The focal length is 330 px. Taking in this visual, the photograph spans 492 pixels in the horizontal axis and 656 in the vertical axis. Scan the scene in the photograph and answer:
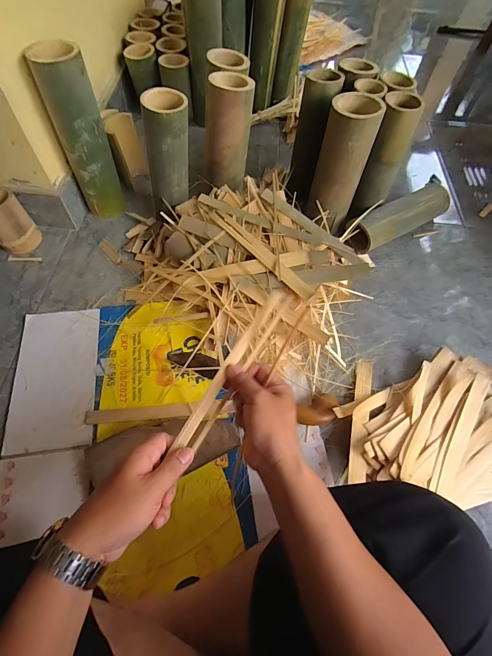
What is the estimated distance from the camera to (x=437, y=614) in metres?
0.30

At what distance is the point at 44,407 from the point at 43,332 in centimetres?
15.5

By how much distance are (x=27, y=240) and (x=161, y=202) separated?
311 mm

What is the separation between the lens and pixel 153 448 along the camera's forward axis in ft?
1.18

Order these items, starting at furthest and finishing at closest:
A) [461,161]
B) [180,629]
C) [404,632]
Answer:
[461,161]
[180,629]
[404,632]

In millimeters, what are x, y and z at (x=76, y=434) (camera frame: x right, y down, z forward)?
(-294, 184, 567)

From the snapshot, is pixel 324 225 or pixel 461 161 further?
pixel 461 161

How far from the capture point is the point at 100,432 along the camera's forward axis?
0.58m

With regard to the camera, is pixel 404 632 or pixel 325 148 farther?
pixel 325 148

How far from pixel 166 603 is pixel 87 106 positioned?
81.9 centimetres

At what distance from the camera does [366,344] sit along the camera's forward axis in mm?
687

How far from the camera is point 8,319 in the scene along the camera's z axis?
0.67 metres

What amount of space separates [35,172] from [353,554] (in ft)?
2.78

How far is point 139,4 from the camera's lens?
42.35 inches

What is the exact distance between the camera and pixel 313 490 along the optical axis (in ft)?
1.11

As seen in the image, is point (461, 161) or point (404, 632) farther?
point (461, 161)

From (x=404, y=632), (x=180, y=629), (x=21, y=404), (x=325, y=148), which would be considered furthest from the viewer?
(x=325, y=148)

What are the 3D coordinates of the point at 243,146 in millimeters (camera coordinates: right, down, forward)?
(-6, -400, 722)

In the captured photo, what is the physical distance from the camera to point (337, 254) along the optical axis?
2.373 feet

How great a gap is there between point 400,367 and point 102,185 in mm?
766

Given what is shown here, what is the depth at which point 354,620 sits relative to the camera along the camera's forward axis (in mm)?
283

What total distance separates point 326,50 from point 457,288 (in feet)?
3.78

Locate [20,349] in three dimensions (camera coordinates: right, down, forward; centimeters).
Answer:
(-44.2, 4.2, 63.9)
